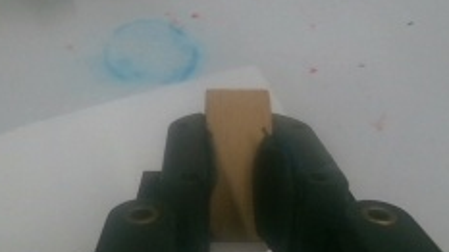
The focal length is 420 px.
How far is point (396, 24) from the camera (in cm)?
24.6
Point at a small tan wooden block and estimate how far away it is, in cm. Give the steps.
Pixel: (237, 108)
Opposite edges: (238, 91), (238, 241)
Size in the image = 241 - 91 = 150 px
Actual size: about 3.7 cm
Depth = focal length * actual size / size in the image = 420 * 3.7 / 150 = 10.4 cm
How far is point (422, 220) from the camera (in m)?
0.182
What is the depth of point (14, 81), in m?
0.201
